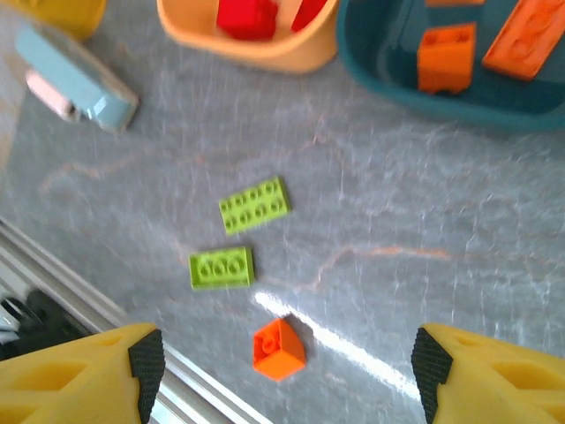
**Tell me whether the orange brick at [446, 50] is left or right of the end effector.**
right

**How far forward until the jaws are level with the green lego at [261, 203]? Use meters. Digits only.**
0.199

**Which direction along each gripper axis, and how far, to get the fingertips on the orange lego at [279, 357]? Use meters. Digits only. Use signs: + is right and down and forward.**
(-0.006, 0.144, 0.118)

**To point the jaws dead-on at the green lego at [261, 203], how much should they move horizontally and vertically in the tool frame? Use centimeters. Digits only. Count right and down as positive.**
(-2.1, 5.2)

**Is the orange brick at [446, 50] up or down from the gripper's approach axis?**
up

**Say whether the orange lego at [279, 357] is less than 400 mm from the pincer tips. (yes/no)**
yes

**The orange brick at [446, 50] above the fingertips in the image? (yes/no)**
yes

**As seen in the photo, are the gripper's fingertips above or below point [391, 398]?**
above

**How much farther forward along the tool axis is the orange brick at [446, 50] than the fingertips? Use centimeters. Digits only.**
16.9

